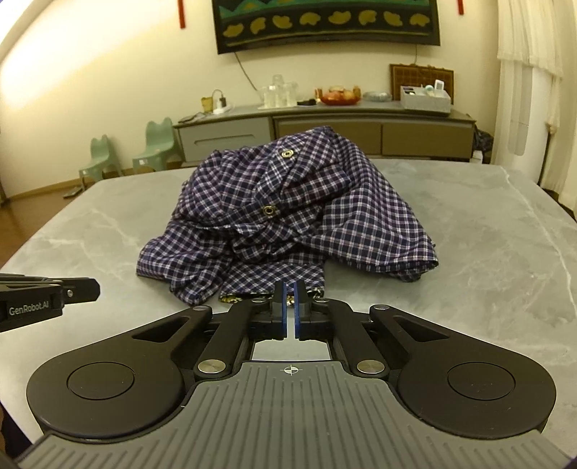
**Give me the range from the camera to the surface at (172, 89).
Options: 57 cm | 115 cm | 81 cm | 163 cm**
163 cm

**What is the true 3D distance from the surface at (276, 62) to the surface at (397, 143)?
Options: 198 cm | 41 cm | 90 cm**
90 cm

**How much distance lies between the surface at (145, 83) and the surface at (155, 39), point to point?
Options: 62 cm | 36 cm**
36 cm

